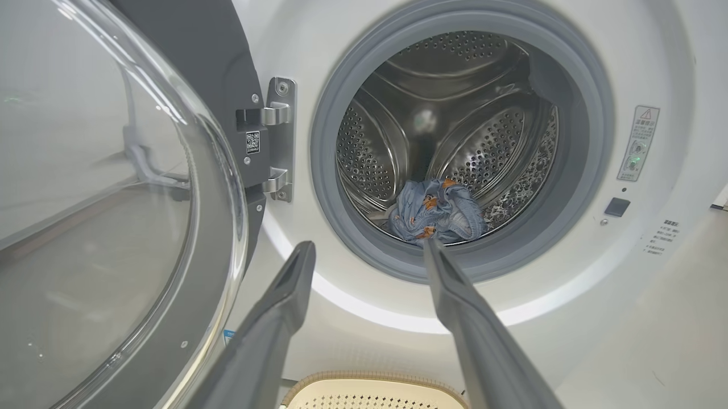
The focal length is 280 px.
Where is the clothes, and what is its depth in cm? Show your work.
Pixel: (435, 209)
Edge pixels: (387, 217), (479, 205)
Size in the image = √((479 − 387)² + (217 − 205)²) = 93 px
Actual size ≈ 13.0 cm
Depth = focal length × actual size / size in the image = 280 × 13.0 / 93 = 39.1 cm
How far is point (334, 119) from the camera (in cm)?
24.6
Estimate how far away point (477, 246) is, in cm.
35.8
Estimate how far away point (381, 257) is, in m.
0.32
